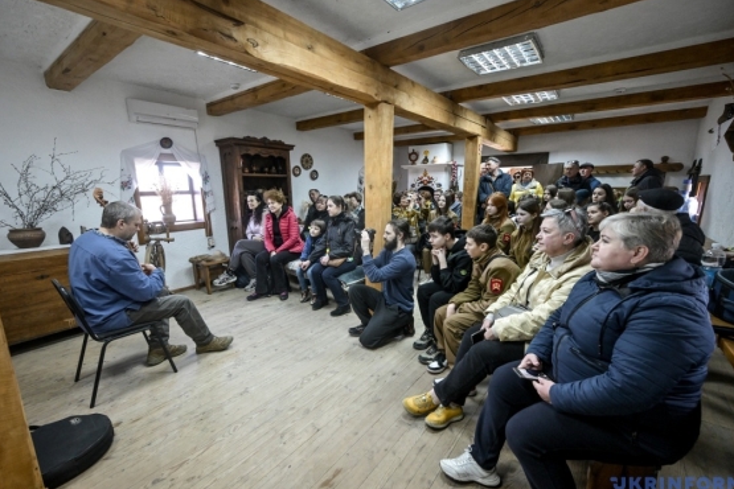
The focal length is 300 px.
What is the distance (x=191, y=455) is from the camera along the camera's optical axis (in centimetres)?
152

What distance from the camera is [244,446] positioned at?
157 centimetres

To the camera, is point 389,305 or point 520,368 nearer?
point 520,368

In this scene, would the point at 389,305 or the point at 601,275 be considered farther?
the point at 389,305

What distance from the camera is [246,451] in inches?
60.5

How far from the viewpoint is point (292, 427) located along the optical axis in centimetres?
168

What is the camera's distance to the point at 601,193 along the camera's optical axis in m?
3.30

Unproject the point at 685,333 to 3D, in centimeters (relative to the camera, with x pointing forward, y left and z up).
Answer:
(84, -89, -25)

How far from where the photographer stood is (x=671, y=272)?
90 cm

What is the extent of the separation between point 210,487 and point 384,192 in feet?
8.07

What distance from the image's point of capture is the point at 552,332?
1304 mm

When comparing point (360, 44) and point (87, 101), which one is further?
point (87, 101)

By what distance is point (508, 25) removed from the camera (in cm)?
199

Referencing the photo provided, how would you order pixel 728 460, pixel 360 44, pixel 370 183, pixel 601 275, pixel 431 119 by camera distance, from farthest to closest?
1. pixel 431 119
2. pixel 370 183
3. pixel 360 44
4. pixel 728 460
5. pixel 601 275

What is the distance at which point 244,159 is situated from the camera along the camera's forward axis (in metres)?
4.69

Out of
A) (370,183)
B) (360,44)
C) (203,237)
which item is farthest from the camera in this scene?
(203,237)

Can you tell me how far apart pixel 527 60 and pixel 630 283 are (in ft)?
9.14

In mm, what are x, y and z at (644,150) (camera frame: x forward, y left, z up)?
(5801, -5298, 1800)

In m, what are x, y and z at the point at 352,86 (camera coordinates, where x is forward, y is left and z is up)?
(2.48, 0.12, 1.28)

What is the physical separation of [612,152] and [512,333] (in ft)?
21.7

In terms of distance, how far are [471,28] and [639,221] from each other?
182 cm

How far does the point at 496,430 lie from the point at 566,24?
9.35 feet

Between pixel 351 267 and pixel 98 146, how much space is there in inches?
122
